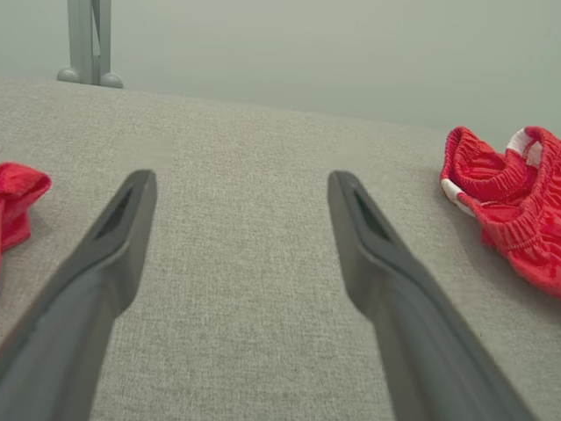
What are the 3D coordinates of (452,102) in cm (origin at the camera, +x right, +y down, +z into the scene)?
(30.8, -19.6, 79.6)

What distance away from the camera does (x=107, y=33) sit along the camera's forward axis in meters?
0.634

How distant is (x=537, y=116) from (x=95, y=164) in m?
0.825

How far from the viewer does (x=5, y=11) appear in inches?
22.75

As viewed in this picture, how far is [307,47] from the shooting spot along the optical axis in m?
0.695

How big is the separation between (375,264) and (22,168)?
0.183m

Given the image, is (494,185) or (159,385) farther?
(494,185)

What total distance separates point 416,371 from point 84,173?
0.833 feet

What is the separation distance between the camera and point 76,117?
1.079 ft

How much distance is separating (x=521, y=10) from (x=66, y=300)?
2.730 ft

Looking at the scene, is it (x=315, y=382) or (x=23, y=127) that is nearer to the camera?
(x=315, y=382)

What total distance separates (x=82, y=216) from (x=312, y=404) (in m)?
0.155

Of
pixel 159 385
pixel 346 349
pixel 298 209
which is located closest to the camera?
pixel 159 385

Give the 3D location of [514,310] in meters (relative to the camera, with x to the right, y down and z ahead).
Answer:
(0.132, 0.056, 0.266)

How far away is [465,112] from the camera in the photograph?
0.811 metres

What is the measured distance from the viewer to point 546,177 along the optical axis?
0.979 feet

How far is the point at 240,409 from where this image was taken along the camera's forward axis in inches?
7.35

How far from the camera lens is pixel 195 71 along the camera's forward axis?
27.40 inches

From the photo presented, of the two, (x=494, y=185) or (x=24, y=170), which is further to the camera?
(x=494, y=185)

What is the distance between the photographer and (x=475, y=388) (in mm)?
63

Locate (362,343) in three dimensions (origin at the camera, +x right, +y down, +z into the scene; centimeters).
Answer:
(3.9, 6.4, 22.4)

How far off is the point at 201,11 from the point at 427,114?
0.445 meters

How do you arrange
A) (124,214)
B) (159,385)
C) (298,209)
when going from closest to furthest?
1. (124,214)
2. (159,385)
3. (298,209)
